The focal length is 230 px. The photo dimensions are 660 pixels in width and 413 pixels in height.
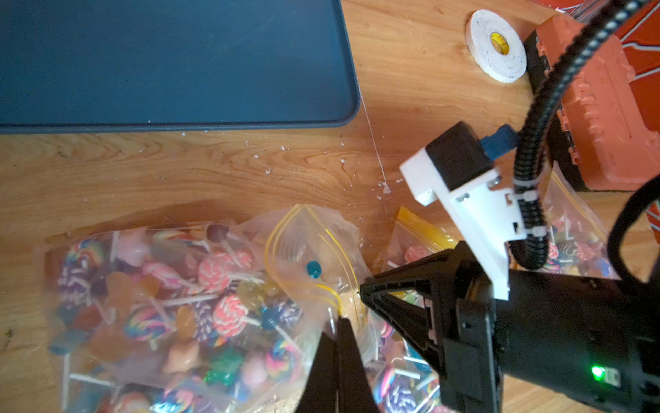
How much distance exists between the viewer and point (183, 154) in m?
0.203

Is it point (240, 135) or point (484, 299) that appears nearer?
point (484, 299)

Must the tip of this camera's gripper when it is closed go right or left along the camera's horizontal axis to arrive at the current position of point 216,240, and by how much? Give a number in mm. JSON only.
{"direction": "left", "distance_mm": 88}

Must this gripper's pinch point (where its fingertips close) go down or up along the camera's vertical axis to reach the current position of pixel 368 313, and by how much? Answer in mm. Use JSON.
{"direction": "down", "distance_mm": 41}

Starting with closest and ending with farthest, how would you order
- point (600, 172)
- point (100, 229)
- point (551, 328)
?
point (551, 328), point (100, 229), point (600, 172)

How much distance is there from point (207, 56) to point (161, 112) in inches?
2.74

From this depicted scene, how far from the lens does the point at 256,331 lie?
0.168 metres

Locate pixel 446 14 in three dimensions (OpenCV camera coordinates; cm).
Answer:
(17.8, -27.5, 36.6)

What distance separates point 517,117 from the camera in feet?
1.199

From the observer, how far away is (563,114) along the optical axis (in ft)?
1.153

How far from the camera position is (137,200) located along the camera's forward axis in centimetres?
18.5

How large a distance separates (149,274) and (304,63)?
0.236m

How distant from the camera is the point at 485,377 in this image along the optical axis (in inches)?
4.84

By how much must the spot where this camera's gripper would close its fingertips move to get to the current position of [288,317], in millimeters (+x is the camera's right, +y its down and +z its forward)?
(-34, 32, 78)

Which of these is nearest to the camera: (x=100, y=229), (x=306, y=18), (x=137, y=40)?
(x=100, y=229)

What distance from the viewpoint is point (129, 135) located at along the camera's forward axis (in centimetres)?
19.3

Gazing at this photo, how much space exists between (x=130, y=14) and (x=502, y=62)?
48.6 centimetres

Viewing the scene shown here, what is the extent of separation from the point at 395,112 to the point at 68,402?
35.6 centimetres

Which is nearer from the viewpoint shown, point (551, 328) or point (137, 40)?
point (551, 328)

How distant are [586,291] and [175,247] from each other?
0.250m

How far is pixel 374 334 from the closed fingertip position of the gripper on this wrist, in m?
0.121

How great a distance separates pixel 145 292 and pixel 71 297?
44mm

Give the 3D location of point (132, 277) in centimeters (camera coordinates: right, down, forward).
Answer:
(-13.7, 4.9, 15.7)

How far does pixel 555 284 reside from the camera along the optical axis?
129 mm

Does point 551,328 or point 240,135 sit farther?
point 240,135

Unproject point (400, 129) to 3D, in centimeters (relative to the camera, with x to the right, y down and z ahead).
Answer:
(8.3, -8.1, 28.5)

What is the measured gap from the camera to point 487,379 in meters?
0.122
